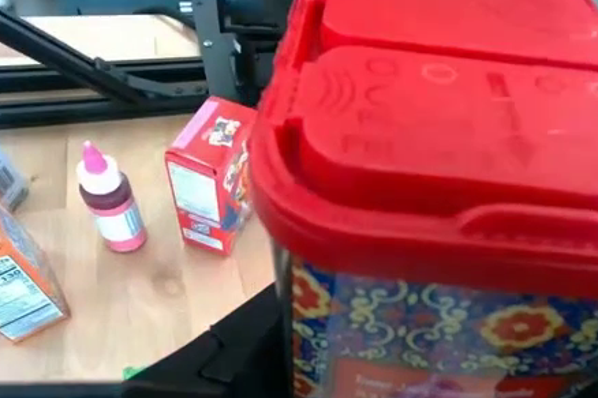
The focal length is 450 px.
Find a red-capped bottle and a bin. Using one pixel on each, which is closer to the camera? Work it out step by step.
Red-capped bottle: at (103, 183), depth ≈ 32.4 cm
Bin: at (501, 202), depth ≈ 3.8 cm
Comparison: 3.8 < 32.4
Closer to the camera: bin
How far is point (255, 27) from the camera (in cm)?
43.9
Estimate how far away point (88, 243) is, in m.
0.390
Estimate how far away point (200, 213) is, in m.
0.353
